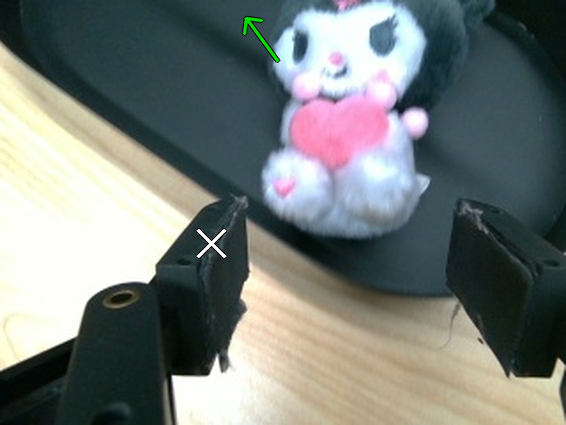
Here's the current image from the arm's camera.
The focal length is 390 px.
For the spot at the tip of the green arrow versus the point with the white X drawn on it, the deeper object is the spot at the tip of the green arrow.
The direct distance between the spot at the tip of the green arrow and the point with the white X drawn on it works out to one hundred forty-nine millimetres.
